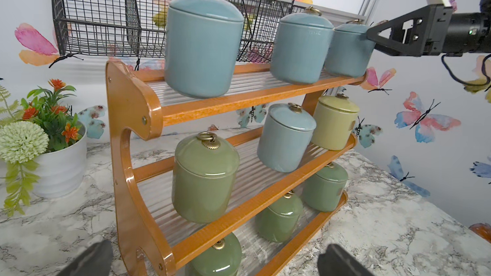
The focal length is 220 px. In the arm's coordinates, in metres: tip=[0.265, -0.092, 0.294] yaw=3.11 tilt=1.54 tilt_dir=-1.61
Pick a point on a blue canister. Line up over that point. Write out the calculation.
Blue canister: pixel (205, 20)
Where the gripper would land: below the image
Error right in the image ≈ -0.019 m
Error up in the image ≈ 0.146 m
Image right, in the arm's axes = (cos(yaw), sin(yaw)) = (cos(3.11), sin(3.11)) = (-1.000, 0.032)
Image up, in the arm's axes = (-sin(yaw), cos(yaw)) = (-0.032, -1.000)
Move = error right × image right + error up × image up = -0.019 × (-1.000, 0.032) + 0.146 × (-0.032, -1.000) = (0.014, -0.147) m
Target = tip + move = (0.265, -0.092) + (0.014, -0.147) = (0.279, -0.239) m
Length of the move = √(0.014² + (-0.147)²) = 0.148 m
Lined up before moving (within 0.02 m)? 0.148 ≥ 0.02, so no
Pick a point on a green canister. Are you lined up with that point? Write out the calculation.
Green canister: pixel (207, 157)
Where the gripper would land: below the image
Error right in the image ≈ 0.002 m
Error up in the image ≈ 0.134 m
Image right, in the arm's axes = (cos(yaw), sin(yaw)) = (cos(3.11), sin(3.11)) = (-1.000, 0.032)
Image up, in the arm's axes = (-sin(yaw), cos(yaw)) = (-0.032, -1.000)
Move = error right × image right + error up × image up = 0.002 × (-1.000, 0.032) + 0.134 × (-0.032, -1.000) = (-0.006, -0.134) m
Target = tip + move = (0.265, -0.092) + (-0.006, -0.134) = (0.259, -0.226) m
Length of the move = √((-0.006)² + (-0.134)²) = 0.134 m
Lined up (within 0.02 m)? 0.134 ≥ 0.02, so no
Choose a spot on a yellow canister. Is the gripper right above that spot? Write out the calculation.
Yellow canister: pixel (336, 112)
Where the gripper would land: below the image
Error right in the image ≈ 0.245 m
Error up in the image ≈ 0.323 m
Image right, in the arm's axes = (cos(yaw), sin(yaw)) = (cos(3.11), sin(3.11)) = (-1.000, 0.032)
Image up, in the arm's axes = (-sin(yaw), cos(yaw)) = (-0.032, -1.000)
Move = error right × image right + error up × image up = 0.245 × (-1.000, 0.032) + 0.323 × (-0.032, -1.000) = (-0.255, -0.315) m
Target = tip + move = (0.265, -0.092) + (-0.255, -0.315) = (0.010, -0.407) m
Length of the move = √((-0.255)² + (-0.315)²) = 0.405 m
Lined up (within 0.02 m)? 0.405 ≥ 0.02, so no
